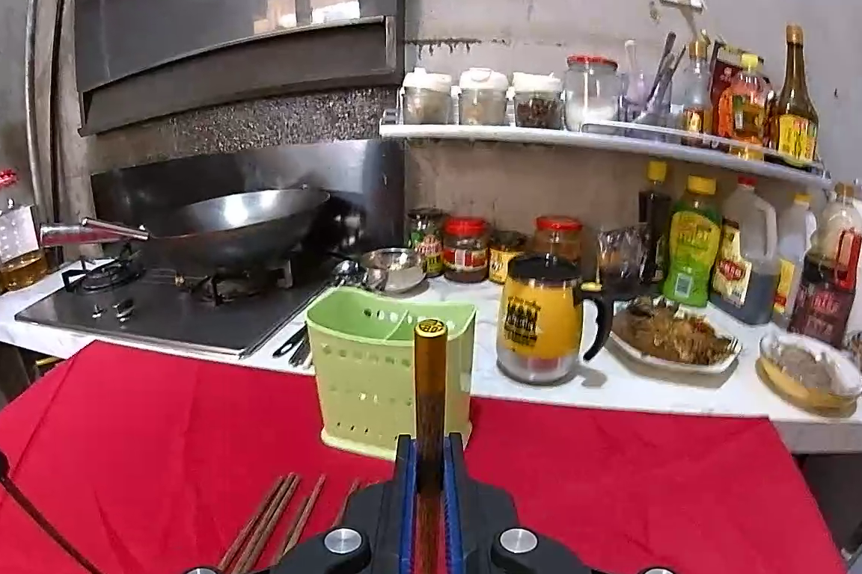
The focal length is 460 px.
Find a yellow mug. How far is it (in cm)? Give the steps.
Location: (539, 329)
Opposite edges: (545, 383), (564, 259)
Size in the image = √((564 - 545)² + (383 - 259)²) = 125 px
Actual size ≈ 14.7 cm
Distance = focal length · actual size / size in the image = 460 · 14.7 / 125 = 54.1 cm
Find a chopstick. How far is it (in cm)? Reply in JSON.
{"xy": [307, 509], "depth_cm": 35.7}
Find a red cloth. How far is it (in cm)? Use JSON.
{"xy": [149, 454], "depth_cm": 40.6}
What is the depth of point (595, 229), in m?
0.813
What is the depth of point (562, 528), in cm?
33.9
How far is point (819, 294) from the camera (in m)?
0.540
